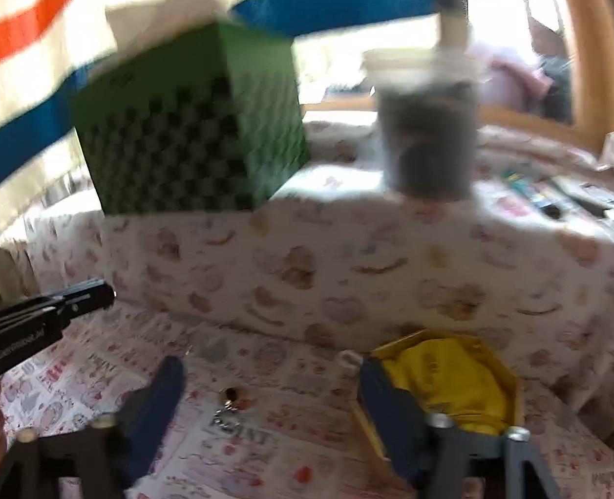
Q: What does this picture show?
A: A gripper reaches over a surface covered in patterned fabric, with a small trinket and an open box holding something yellow on it, and a green checkered box and a dark-filled container on a raised ledge behind.
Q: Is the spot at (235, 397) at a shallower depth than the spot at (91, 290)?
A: no
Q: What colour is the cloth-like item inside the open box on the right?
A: It is yellow.
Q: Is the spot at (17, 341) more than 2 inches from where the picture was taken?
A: yes
